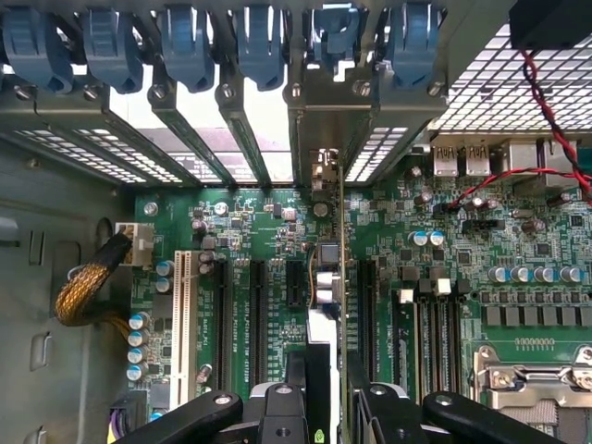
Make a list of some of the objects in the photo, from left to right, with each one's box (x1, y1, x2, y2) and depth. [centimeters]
blue plastic clip: [3, 7, 73, 94]; 9.4 cm
blue plastic clip: [82, 10, 143, 94]; 9.4 cm
silver cylindrical capacitor: [126, 362, 149, 382]; 19.7 cm
silver cylindrical capacitor: [128, 329, 150, 347]; 20.0 cm
silver cylindrical capacitor: [128, 345, 149, 364]; 19.9 cm
silver cylindrical capacitor: [129, 312, 150, 330]; 20.2 cm
silver cylindrical capacitor: [155, 260, 174, 277]; 20.6 cm
blue plastic clip: [161, 6, 215, 92]; 9.5 cm
white expansion slot: [169, 251, 198, 410]; 19.9 cm
black memory slot: [213, 261, 233, 390]; 20.8 cm
blue plastic clip: [234, 6, 285, 92]; 9.6 cm
black memory slot: [249, 261, 268, 388]; 20.8 cm
blue plastic clip: [314, 6, 360, 71]; 9.6 cm
black memory slot: [357, 260, 377, 381]; 20.7 cm
blue plastic clip: [385, 3, 438, 89]; 9.1 cm
silver cylindrical capacitor: [408, 231, 428, 246]; 20.5 cm
silver cylindrical capacitor: [487, 267, 508, 283]; 20.1 cm
silver cylindrical capacitor: [510, 266, 530, 283]; 20.1 cm
silver cylindrical capacitor: [534, 266, 554, 283]; 20.1 cm
silver cylindrical capacitor: [560, 266, 582, 283]; 20.0 cm

